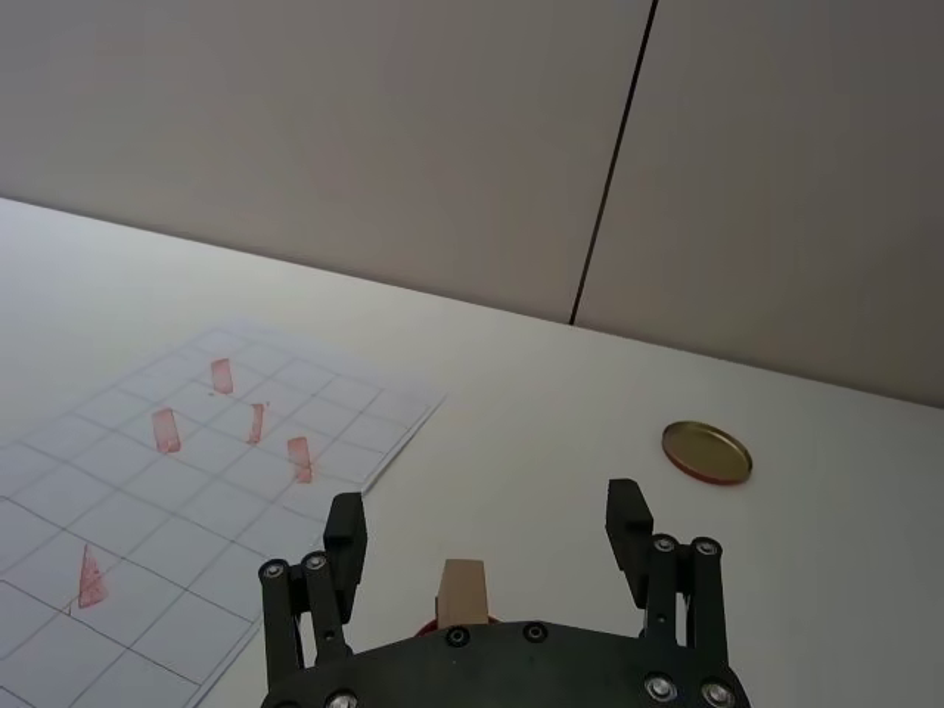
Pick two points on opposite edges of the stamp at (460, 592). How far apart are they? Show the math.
Physical span ~ 2.1 cm
Edges: (438, 592), (486, 592)
Span in the image = 486 - 438 = 48 px
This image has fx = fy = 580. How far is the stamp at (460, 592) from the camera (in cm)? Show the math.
Distance = focal length * physical span / span in the image = 580 * 2.1 / 48 = 25.4 cm
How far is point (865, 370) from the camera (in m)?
0.519
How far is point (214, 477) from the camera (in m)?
0.335
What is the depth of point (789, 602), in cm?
31.9
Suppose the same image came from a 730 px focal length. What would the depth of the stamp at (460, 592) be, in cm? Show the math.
Distance = focal length * physical span / span in the image = 730 * 2.1 / 48 = 31.9 cm
